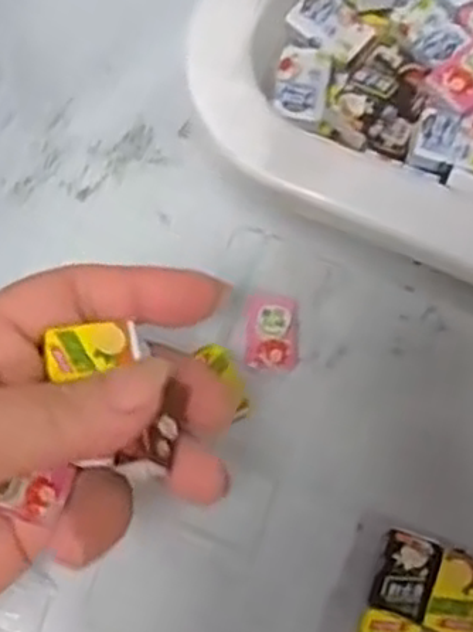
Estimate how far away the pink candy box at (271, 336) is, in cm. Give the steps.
Endpoints: (270, 294), (270, 369)
Actual span: about 2.6 cm
Span in pixels = 369 - 294 = 75 px
Focal length: about 890 px
Distance = focal length * actual span / span in pixels = 890 * 2.6 / 75 = 30.9 cm
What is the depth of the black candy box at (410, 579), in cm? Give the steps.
Endpoints: (419, 534), (396, 617)
Actual span: about 2.7 cm
Span in pixels = sqrt((419 - 396)^2 + (617 - 534)^2) = 86 px
Distance = focal length * actual span / span in pixels = 890 * 2.7 / 86 = 27.9 cm
